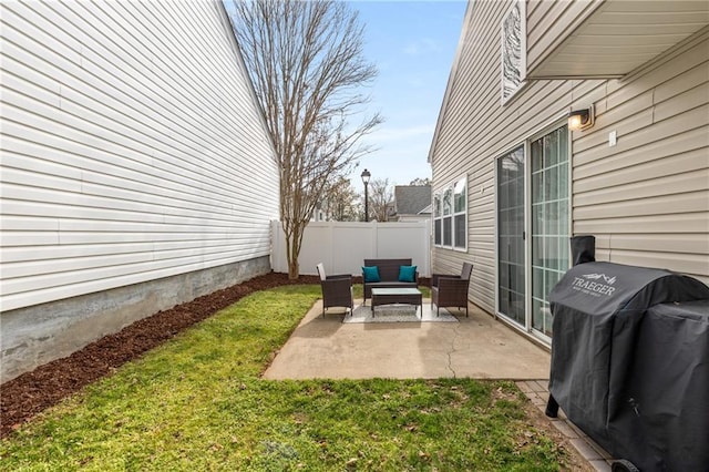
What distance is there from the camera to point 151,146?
5.39 m

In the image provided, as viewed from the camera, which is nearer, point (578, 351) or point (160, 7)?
point (578, 351)

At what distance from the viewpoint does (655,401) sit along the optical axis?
177 cm

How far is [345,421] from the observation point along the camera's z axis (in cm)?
271

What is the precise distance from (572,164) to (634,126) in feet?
2.88

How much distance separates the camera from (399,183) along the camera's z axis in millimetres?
35906

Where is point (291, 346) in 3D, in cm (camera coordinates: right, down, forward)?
(-81, 142, 458)

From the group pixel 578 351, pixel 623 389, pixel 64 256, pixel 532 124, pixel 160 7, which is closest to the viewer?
pixel 623 389

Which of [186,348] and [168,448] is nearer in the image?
[168,448]

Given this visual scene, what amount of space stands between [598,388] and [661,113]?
2018 millimetres

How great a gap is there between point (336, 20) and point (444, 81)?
14.0ft

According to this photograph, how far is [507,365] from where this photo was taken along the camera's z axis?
3848 millimetres

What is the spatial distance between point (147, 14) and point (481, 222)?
6.40 meters

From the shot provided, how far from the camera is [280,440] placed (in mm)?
2477

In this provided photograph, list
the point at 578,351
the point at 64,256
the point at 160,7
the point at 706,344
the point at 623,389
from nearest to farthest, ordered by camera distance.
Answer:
1. the point at 706,344
2. the point at 623,389
3. the point at 578,351
4. the point at 64,256
5. the point at 160,7

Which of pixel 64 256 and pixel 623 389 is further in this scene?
pixel 64 256

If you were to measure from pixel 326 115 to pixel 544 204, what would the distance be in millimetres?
8573

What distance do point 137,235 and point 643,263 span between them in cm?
581

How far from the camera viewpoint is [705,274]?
226 cm

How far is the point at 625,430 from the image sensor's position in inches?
75.9

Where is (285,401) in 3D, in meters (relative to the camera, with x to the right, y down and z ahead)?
(-0.59, 1.41, 3.03)

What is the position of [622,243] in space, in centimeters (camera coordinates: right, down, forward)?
(227, 6, 302)

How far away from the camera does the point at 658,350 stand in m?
1.78
